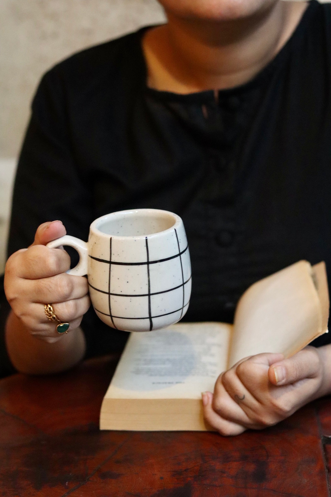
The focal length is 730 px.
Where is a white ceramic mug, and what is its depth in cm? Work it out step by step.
Position in the image: (135, 268)
Endpoints: (102, 215), (170, 324)
Size in pixels = sqrt((170 - 102)^2 + (324 - 215)^2) = 128 px
Real size: about 10.8 cm
Depth = focal length * real size / size in pixels = 730 * 10.8 / 128 = 61.6 cm
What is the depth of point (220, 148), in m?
0.88
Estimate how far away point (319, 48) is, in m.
0.89
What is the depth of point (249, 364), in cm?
64.3
